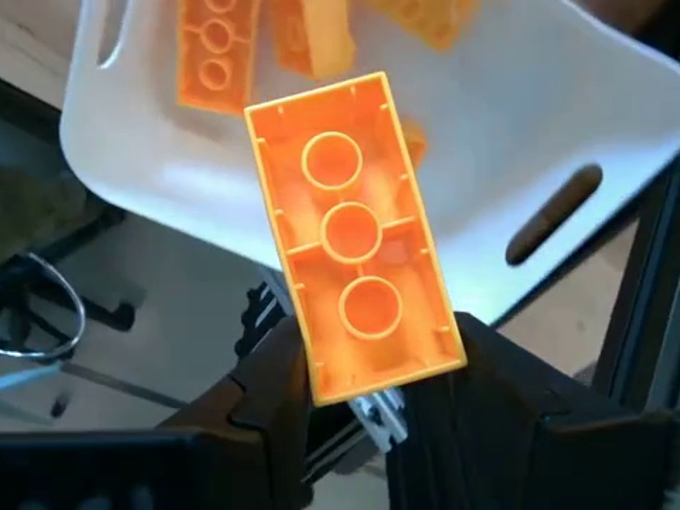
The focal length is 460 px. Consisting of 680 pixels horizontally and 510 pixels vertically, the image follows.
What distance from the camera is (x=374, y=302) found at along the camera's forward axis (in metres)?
0.092

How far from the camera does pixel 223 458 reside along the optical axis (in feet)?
0.149

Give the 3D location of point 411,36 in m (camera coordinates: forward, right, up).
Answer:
(0.212, 0.033, 0.101)

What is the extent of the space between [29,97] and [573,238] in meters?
0.270

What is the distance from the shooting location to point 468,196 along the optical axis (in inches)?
10.20

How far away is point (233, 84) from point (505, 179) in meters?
0.149

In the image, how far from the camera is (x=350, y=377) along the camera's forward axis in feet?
0.296

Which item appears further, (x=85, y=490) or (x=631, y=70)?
(x=631, y=70)

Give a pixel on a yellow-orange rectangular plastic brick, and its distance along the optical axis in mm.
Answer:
(354, 258), 92 mm

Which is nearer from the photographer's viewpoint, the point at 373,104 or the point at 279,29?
the point at 373,104

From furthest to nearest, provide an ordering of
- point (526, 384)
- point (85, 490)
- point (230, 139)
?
1. point (230, 139)
2. point (526, 384)
3. point (85, 490)

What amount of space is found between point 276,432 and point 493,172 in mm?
217

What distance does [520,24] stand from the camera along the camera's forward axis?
20.8 cm

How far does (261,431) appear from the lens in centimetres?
6.0

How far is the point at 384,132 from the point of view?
0.097 metres

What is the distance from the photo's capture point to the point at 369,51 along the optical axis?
21.6 centimetres

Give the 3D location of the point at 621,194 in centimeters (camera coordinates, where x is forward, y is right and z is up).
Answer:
(18.4, 11.2, 2.4)

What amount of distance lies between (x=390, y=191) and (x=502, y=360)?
4.0 cm
